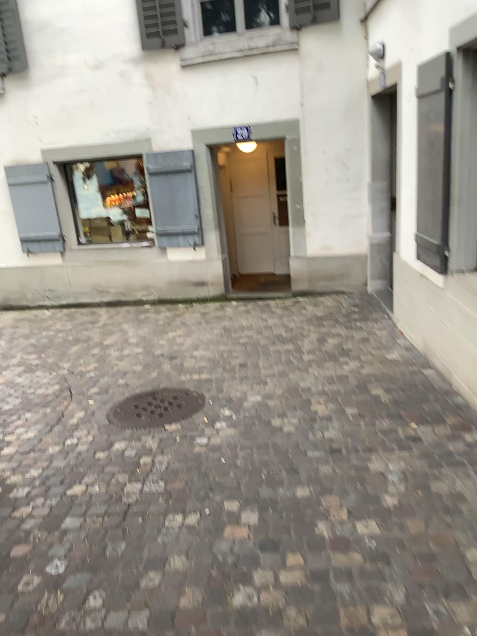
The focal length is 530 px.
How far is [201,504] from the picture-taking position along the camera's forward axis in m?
2.61

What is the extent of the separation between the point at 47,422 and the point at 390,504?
8.33ft

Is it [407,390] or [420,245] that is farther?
[420,245]

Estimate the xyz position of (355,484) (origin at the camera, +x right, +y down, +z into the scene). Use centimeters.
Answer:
(58, 86, 262)

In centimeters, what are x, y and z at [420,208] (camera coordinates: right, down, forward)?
(140, -79, 406)

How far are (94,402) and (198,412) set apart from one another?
3.12ft

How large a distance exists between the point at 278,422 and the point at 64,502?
1.36 meters

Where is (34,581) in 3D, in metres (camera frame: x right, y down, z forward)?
(-0.85, 1.13, 2.21)

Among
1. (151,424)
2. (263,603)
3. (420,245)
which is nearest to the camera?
(263,603)

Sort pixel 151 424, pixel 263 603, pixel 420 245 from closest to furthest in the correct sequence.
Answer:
1. pixel 263 603
2. pixel 151 424
3. pixel 420 245

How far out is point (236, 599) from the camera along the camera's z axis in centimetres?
198

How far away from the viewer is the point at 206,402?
152 inches

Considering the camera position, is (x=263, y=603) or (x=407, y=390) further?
(x=407, y=390)

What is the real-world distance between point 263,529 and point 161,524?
49 centimetres

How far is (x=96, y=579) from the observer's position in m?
2.18

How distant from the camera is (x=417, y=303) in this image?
14.6 feet

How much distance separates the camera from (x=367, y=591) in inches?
75.9

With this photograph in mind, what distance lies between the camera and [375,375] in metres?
3.97

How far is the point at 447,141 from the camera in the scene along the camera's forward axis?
3502 millimetres

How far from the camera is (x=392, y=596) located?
1893 millimetres

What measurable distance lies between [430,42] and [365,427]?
8.97ft

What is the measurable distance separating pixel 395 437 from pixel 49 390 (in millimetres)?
2920
